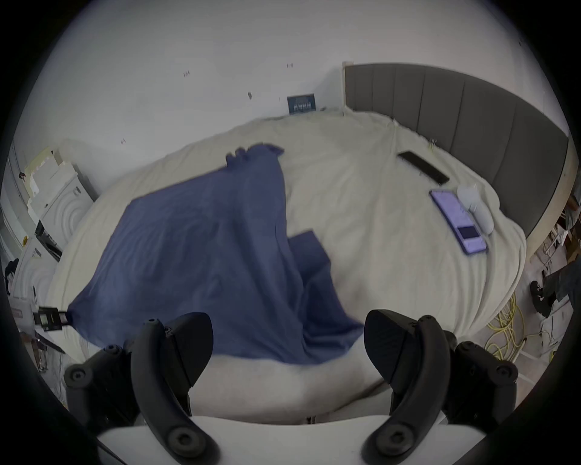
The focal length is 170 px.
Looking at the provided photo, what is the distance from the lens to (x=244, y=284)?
8.72 inches

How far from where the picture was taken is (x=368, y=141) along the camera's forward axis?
436mm

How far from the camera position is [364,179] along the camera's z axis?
1.075 ft

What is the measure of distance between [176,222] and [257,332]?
0.982 feet

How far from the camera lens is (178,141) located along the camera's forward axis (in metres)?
0.88

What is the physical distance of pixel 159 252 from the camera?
0.925 ft

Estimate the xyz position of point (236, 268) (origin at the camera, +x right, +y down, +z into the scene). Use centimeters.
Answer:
(-8.0, 5.2, 24.0)

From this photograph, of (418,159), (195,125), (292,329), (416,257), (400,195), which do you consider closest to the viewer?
(292,329)

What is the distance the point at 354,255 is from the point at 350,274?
0.03 meters

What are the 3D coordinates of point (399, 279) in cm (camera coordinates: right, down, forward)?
(14.4, 6.2, 19.3)

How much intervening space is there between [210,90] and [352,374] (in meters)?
1.28

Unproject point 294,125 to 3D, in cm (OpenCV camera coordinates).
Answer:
(1.6, -44.8, 63.1)

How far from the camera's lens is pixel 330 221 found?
27.3 cm

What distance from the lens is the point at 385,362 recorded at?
0.215 ft

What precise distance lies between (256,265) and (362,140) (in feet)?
1.55

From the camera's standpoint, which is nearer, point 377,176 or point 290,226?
point 290,226

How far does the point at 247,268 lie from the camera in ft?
0.77

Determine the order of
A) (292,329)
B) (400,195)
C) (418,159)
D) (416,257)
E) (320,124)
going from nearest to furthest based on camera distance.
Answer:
(292,329) < (416,257) < (400,195) < (418,159) < (320,124)

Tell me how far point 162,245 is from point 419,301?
45.6 cm

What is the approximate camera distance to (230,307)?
0.20 meters

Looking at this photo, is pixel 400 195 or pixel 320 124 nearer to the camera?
pixel 400 195

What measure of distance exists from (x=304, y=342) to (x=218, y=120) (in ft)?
3.88
